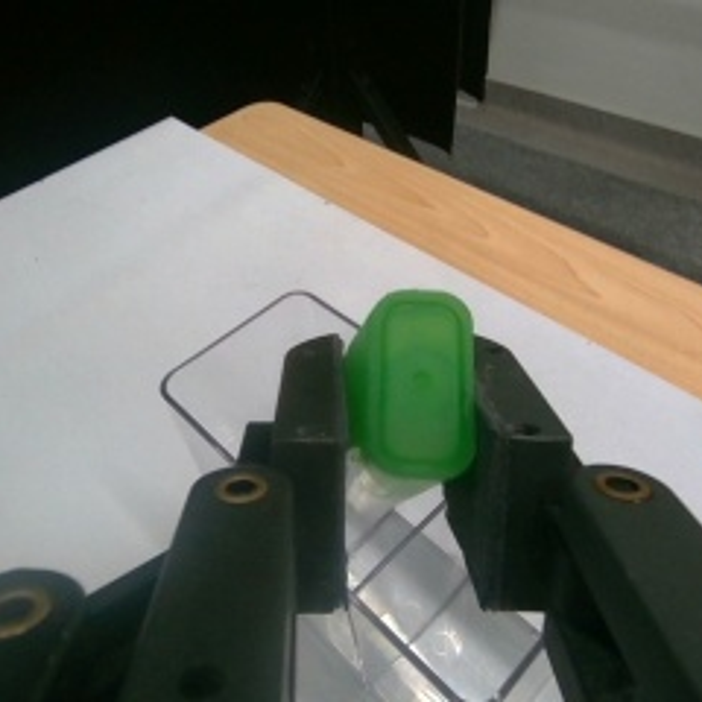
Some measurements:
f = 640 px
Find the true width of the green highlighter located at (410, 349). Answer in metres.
Something like 0.018 metres.
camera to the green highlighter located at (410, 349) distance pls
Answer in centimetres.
Looks like 9.1 centimetres.
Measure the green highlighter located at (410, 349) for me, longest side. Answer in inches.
It measures roughly 1.1 inches.
